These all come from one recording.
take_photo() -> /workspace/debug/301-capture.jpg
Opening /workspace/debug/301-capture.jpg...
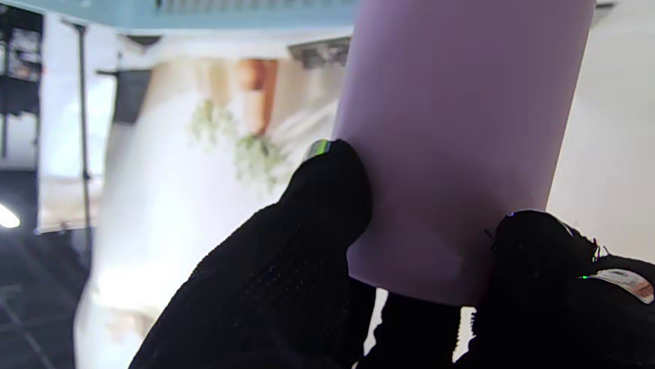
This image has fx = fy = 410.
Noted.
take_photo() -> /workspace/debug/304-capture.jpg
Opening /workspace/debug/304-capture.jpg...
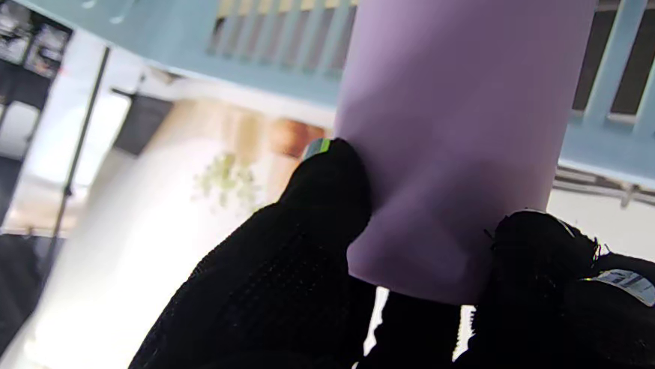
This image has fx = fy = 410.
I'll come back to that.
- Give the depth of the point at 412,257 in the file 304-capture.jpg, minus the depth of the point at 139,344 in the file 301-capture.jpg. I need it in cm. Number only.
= -91.0
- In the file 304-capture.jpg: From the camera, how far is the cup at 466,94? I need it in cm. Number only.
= 10.3
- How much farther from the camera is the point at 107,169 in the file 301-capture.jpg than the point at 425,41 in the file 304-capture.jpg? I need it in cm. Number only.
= 100.9
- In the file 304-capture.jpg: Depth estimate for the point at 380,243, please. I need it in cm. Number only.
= 11.3
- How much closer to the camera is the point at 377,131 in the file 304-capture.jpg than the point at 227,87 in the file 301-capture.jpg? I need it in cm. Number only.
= 69.7
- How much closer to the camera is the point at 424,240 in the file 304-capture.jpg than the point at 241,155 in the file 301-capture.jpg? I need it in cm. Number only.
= 69.1
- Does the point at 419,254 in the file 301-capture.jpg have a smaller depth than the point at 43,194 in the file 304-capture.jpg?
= Yes.
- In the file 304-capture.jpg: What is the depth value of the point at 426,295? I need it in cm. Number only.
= 11.0
